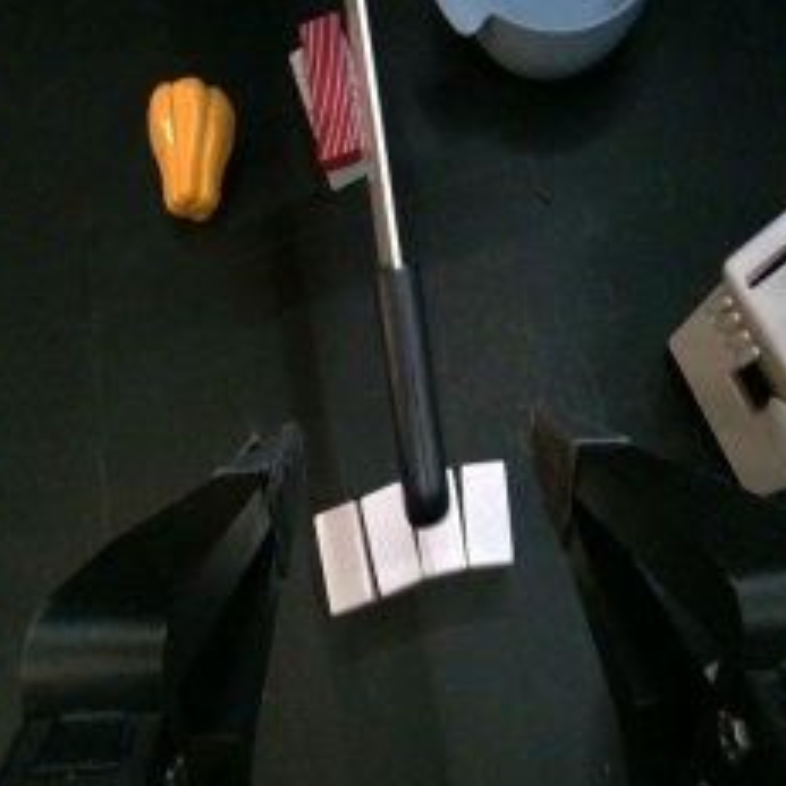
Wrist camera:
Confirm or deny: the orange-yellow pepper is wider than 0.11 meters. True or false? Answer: false
